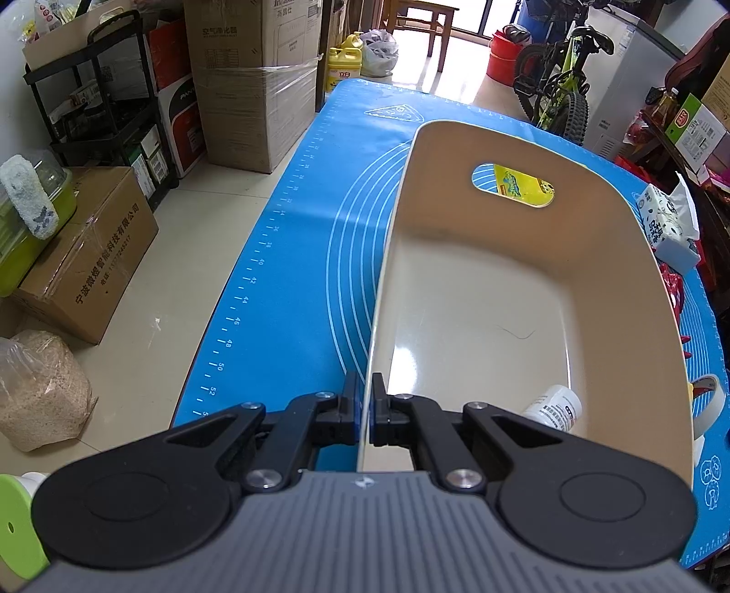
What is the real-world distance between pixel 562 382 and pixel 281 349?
235mm

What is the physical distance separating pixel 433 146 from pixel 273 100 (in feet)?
2.54

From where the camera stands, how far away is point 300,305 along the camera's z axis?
26.9 cm

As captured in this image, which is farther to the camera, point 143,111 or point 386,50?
point 386,50

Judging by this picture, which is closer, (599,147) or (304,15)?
(304,15)

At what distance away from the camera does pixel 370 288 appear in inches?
11.24

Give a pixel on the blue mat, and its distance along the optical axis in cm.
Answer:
(310, 256), 29.6 cm

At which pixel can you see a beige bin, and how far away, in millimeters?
(607,274), 246 millimeters

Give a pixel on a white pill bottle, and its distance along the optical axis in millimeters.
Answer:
(555, 407), 209 millimeters

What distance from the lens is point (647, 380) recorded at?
0.18 m

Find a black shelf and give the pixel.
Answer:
[96, 114]

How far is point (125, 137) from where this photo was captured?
2.084 ft

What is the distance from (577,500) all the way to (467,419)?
42 millimetres

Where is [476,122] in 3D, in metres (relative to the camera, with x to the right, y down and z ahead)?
(0.172, -0.276, 0.464)

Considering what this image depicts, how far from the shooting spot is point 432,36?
65.22 inches

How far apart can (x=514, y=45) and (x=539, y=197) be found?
6.129ft

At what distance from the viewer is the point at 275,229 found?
0.31 meters

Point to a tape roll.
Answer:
(707,397)

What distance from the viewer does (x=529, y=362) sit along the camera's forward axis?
263 millimetres

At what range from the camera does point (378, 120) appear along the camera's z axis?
42.8 cm

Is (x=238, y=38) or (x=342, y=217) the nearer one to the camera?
(x=342, y=217)

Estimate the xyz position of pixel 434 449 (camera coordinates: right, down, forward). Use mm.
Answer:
(15, 33, 69)

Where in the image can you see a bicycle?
(561, 101)
